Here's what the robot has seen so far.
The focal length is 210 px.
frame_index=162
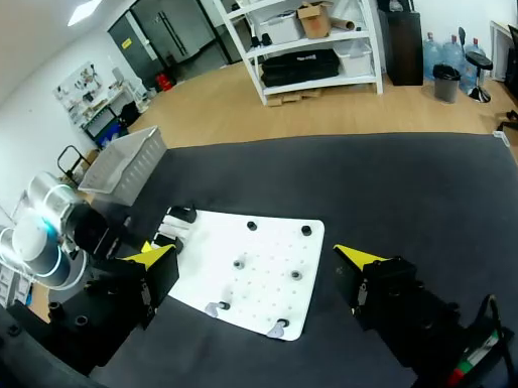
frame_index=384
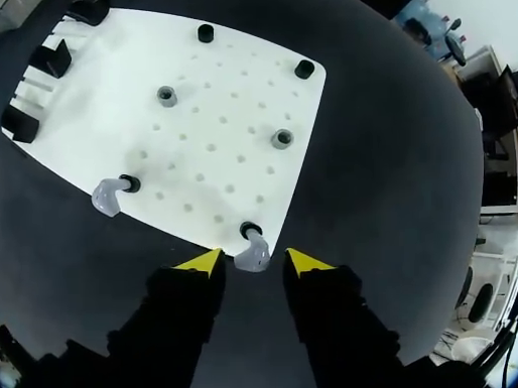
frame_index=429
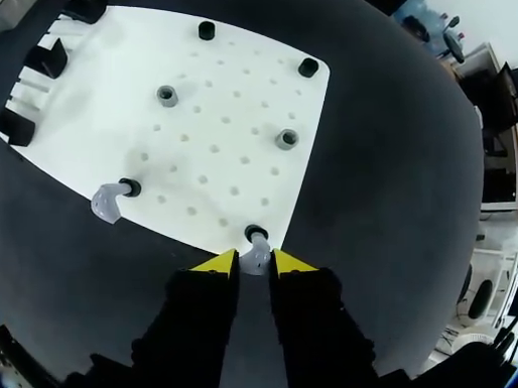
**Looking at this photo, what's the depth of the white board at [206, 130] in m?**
Roughly 0.12 m.

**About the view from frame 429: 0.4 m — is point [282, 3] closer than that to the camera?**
Yes.

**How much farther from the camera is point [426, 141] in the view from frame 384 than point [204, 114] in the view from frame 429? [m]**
0.06 m.

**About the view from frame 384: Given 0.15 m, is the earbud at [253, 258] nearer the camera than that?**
Yes.

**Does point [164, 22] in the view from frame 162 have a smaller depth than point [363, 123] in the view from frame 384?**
No.

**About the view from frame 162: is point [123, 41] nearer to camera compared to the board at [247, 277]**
No.

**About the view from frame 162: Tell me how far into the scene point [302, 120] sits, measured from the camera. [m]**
Roughly 1.66 m.

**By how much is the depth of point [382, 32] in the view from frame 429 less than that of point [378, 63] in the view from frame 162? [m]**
1.13 m.

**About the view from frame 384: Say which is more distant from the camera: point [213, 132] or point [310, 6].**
Point [310, 6].

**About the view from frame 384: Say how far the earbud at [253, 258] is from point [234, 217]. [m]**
Roughly 0.04 m.

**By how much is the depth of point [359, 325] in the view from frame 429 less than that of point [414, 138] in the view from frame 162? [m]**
0.13 m.

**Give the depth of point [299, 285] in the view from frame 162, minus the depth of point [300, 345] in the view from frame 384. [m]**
0.09 m.

